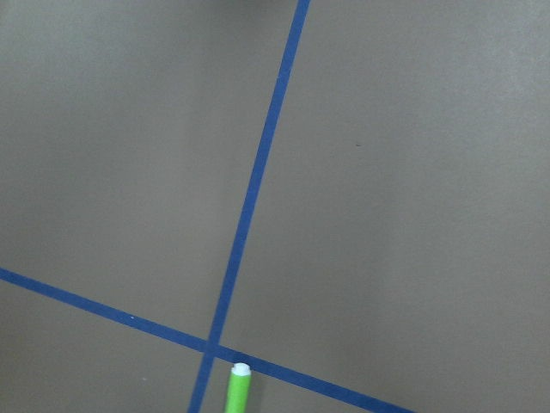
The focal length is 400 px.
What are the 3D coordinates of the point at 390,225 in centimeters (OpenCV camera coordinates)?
(8.8, 1.6, 30.3)

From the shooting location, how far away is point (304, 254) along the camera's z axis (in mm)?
314

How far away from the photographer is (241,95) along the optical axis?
0.340 meters

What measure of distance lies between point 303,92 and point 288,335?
196 millimetres

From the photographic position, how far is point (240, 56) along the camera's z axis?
1.129ft

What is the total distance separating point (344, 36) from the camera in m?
0.327

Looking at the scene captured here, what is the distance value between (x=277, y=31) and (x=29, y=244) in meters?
0.296

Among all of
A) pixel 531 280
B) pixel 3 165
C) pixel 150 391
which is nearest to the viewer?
pixel 531 280

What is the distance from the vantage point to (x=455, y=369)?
0.282 metres

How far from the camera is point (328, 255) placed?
1.016 feet

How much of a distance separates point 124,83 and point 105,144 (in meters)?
0.058

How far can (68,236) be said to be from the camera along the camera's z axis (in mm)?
359

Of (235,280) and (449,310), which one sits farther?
(235,280)

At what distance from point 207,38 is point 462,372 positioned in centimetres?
33.8

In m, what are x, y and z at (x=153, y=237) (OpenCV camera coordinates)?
(-0.105, 0.028, 0.342)

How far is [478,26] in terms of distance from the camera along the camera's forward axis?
30.6 cm

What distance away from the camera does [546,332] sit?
0.274m

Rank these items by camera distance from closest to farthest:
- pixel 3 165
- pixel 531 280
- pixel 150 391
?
pixel 531 280, pixel 150 391, pixel 3 165

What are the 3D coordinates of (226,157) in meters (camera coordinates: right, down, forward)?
(-0.041, -0.041, 0.336)

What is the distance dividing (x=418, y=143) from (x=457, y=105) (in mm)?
41

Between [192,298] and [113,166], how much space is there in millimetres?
140

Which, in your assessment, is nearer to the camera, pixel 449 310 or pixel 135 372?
pixel 449 310

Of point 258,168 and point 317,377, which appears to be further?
point 258,168
